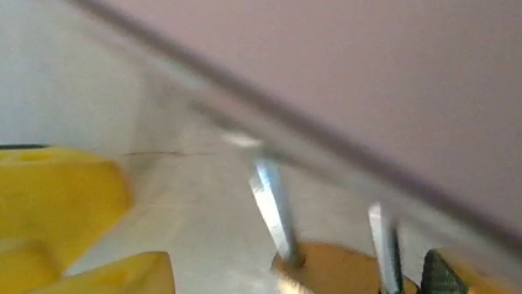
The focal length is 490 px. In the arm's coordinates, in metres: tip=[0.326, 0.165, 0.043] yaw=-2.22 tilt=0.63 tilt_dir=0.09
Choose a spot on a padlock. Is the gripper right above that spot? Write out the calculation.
Padlock: pixel (352, 290)
Spot straight below the gripper: (338, 245)
Error right in the picture: about 0.005 m
Error up in the picture: about -0.007 m
Picture right, in the arm's axes = (cos(yaw), sin(yaw)) = (cos(-2.22), sin(-2.22)) = (-0.605, -0.797)
Picture up, in the arm's axes = (-sin(yaw), cos(yaw)) = (0.797, -0.605)
Move = error right * picture right + error up * picture up = 0.005 * (-0.605, -0.797) + (-0.007) * (0.797, -0.605) = (-0.009, 0.000) m
Goal = tip + move = (0.326, 0.165) + (-0.009, 0.000) = (0.317, 0.165) m
Distance to move = sqrt((-0.009)^2 + 0.000^2) = 0.009 m
Lined up (within 0.02 m)? 0.009 < 0.02, so yes
